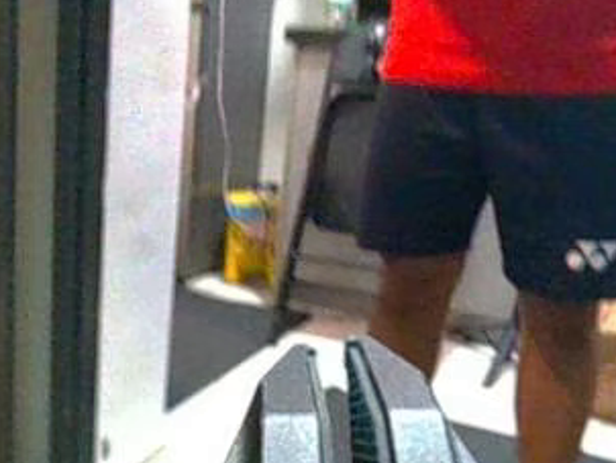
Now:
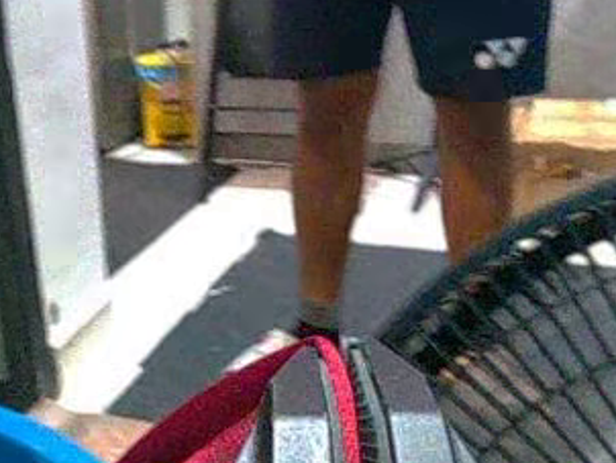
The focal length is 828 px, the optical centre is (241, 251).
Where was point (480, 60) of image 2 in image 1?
[571, 260]
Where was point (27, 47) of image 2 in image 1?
[122, 187]
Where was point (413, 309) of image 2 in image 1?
out of view
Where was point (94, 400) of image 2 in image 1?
out of view
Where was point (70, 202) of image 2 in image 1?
[139, 339]
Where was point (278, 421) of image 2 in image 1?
on the gripper
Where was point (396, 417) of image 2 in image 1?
on the gripper
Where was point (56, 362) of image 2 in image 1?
out of view
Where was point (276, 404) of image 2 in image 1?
on the gripper
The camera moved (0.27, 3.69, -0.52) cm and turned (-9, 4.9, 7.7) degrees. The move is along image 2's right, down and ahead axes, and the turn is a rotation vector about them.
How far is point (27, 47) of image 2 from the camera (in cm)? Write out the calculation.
Same point in image 1: (122, 187)
Lens distortion: small
Corrected for the turn = (122, 187) rotated by (9, -4.9, -7.7) degrees = (28, 74)
Shift in y = 74 - 47 = 27 px
Pixels from centre = 74 - 251 = -177 px
Depth = (focal length * move down - pixels from centre * move ahead) / shift = (828 * 3.69 - (-177) * (-0.52)) / 27 = (3055.32 - 92.04) / 27 = 2963.28 / 27 = 109.8 cm
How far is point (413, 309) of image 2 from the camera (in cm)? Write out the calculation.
Same point in image 1: out of view, so can't triangulate
Estimated depth: about 20.9 cm
